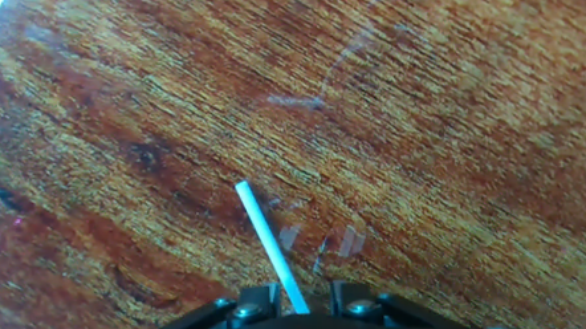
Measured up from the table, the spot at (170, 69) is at 0.0 cm.
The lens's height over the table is 25.5 cm.
